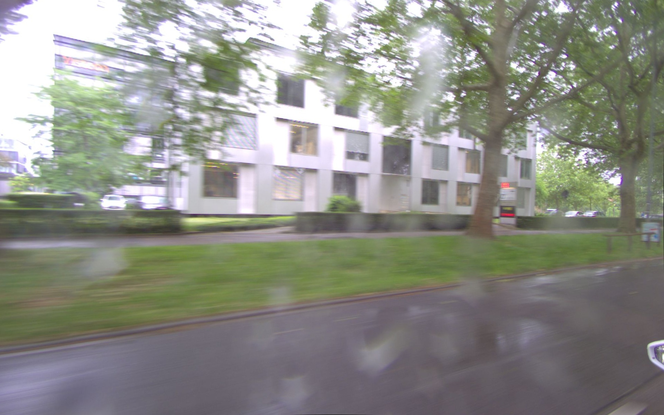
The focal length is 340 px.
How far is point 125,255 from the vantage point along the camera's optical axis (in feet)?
23.5

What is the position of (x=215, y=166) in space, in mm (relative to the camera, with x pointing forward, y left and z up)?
(28601, 9998, 3496)

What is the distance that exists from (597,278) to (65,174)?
38343 millimetres

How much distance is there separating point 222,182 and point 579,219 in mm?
28969

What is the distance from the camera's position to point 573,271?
8279 mm

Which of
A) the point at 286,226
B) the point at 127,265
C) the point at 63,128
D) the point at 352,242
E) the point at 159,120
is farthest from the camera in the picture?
the point at 63,128

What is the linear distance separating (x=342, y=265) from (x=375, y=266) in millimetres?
720

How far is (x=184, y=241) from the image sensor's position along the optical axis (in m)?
9.39

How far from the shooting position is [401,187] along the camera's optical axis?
105ft

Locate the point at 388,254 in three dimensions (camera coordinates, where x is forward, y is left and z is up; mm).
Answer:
(9048, -1443, -1131)

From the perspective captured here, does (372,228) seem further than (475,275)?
Yes

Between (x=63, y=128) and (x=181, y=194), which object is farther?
(x=63, y=128)

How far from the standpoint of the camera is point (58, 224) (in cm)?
1091

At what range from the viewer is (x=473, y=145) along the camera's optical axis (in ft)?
121

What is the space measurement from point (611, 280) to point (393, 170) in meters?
24.1

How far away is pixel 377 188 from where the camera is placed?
3018 cm

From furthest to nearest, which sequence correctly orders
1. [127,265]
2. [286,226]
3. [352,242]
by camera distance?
1. [286,226]
2. [352,242]
3. [127,265]

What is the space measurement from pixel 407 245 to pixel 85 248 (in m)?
8.31

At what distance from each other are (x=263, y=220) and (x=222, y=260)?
8602mm

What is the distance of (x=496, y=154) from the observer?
1381 centimetres

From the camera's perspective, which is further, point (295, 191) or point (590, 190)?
point (590, 190)

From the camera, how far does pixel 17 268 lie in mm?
5728

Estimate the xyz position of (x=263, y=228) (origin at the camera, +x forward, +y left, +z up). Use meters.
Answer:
(13.71, 2.85, -0.72)
